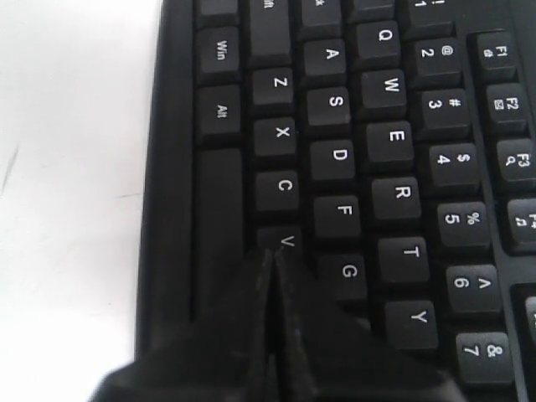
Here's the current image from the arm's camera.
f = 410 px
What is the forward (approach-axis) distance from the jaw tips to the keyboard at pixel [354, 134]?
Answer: Roughly 3.5 centimeters
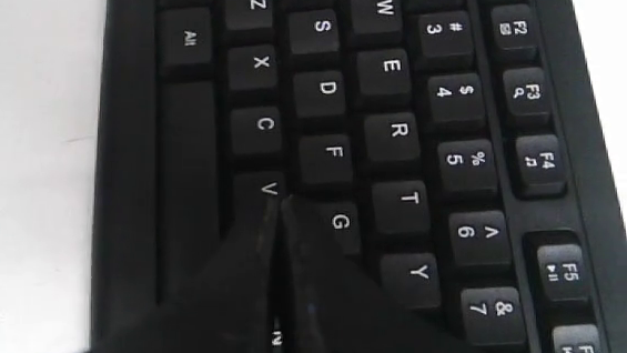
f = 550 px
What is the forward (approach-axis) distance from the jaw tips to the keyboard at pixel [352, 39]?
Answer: Roughly 5.6 centimeters
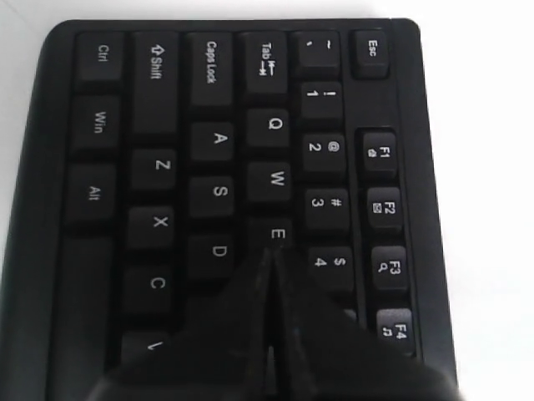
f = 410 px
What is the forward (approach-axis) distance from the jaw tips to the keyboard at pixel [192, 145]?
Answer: Roughly 3.1 centimeters
